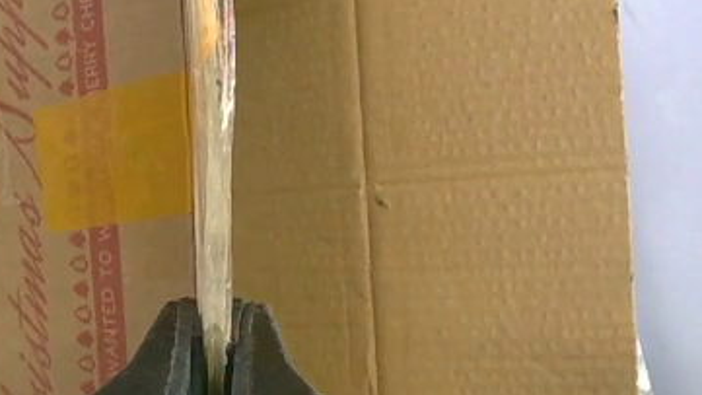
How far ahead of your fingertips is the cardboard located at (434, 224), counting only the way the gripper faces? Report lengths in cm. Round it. ~12 centimetres
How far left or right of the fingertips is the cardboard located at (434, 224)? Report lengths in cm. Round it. right: 8 centimetres
